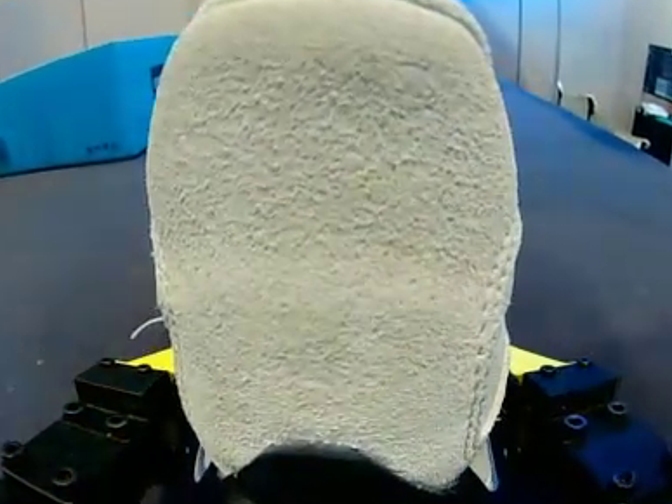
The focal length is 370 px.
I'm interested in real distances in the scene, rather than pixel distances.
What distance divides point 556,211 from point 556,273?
7.9 cm

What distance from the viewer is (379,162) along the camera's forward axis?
0.042 meters

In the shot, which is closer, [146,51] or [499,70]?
[146,51]

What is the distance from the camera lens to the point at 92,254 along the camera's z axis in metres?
0.210

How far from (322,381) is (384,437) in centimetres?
1.4

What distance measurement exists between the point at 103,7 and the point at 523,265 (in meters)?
2.749

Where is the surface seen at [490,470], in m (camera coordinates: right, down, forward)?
(0.033, 0.049, 0.066)

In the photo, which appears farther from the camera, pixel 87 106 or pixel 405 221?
pixel 87 106

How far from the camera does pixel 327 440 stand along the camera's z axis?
0.171ft

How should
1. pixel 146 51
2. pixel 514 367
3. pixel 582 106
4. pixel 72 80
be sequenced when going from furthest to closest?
pixel 582 106 → pixel 146 51 → pixel 72 80 → pixel 514 367

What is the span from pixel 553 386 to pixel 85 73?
1.546 feet

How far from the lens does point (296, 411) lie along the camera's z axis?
2.04 inches

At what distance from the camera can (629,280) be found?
160mm

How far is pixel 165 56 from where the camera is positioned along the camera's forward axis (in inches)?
16.63

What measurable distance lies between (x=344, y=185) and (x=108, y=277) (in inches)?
7.98

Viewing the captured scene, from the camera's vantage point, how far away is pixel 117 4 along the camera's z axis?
68.56 inches

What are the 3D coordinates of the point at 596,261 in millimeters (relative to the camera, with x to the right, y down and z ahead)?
(153, 11, 178)

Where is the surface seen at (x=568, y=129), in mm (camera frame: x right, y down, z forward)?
(319, -158, 409)

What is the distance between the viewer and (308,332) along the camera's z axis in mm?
49

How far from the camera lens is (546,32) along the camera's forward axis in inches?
63.88

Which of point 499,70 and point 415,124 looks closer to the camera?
point 415,124

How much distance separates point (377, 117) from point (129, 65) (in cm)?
43.6

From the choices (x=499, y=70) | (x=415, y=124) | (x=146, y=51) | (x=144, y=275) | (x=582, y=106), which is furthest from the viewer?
(x=499, y=70)
